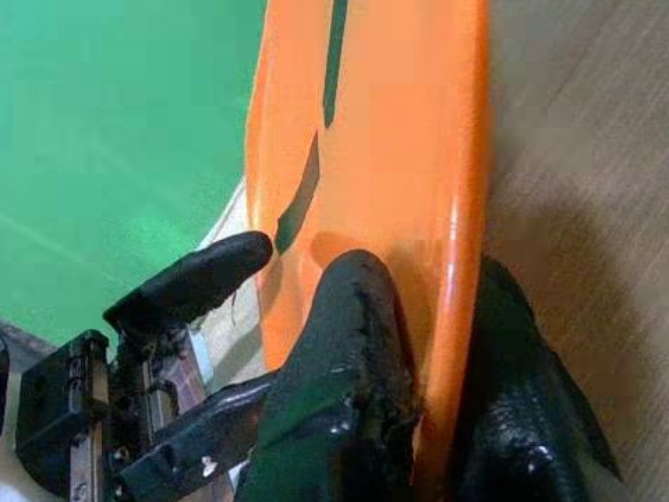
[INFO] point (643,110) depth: 14cm
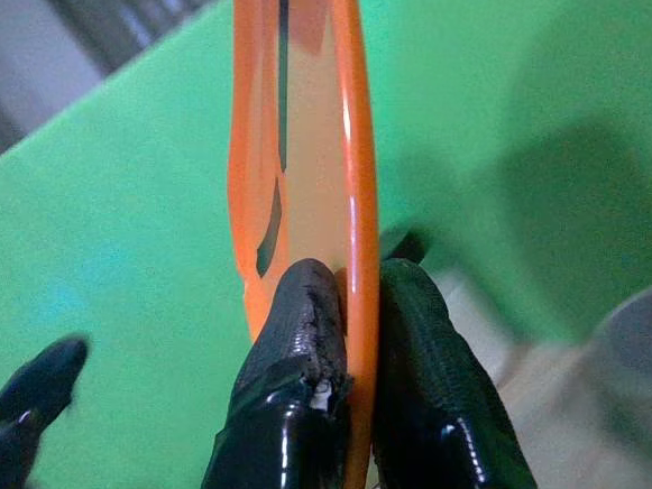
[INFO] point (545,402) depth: 38cm
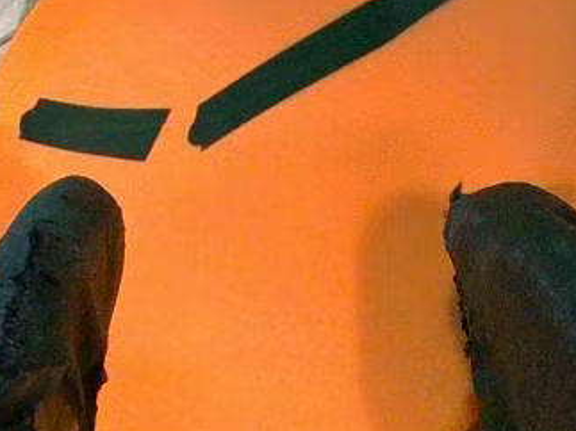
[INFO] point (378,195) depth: 15cm
